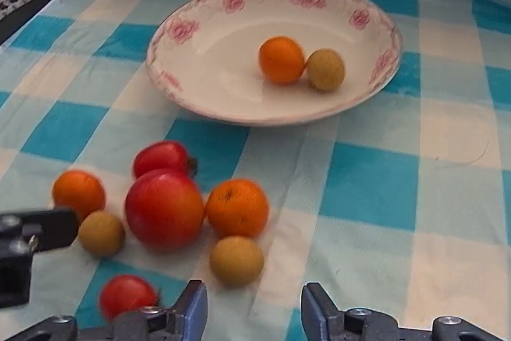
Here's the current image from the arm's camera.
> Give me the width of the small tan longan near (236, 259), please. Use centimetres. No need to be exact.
About 3 centimetres.
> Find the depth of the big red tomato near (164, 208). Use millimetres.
That's 200 millimetres.
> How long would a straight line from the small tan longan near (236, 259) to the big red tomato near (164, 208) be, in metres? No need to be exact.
I'd say 0.04 metres.
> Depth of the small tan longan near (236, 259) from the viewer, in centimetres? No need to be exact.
It's 20 centimetres away.
